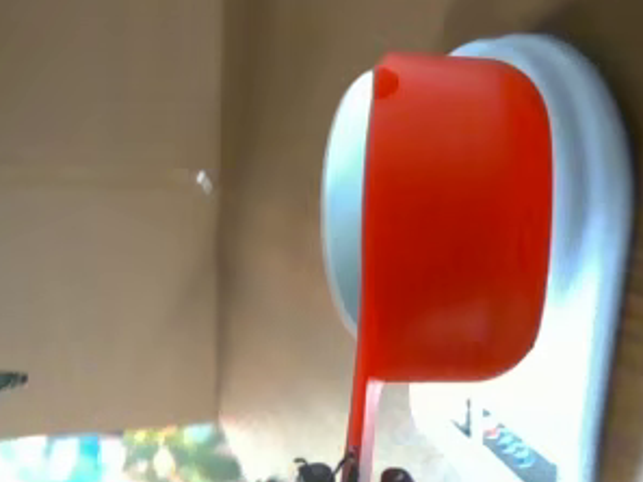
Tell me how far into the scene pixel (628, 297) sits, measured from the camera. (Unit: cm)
27.7 centimeters
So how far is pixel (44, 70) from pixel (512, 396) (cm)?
90.1 centimeters
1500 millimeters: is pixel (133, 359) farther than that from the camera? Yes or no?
No
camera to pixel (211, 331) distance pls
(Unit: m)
1.155 meters
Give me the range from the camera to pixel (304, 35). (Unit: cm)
69.5 centimeters
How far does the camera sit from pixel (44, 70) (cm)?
101.7 centimeters
